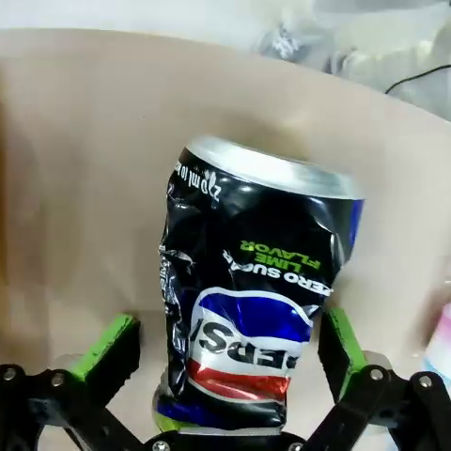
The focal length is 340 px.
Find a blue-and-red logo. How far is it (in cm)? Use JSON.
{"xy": [256, 295], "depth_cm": 9.2}
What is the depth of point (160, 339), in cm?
14.9
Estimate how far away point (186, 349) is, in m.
0.104
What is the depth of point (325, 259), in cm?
9.0
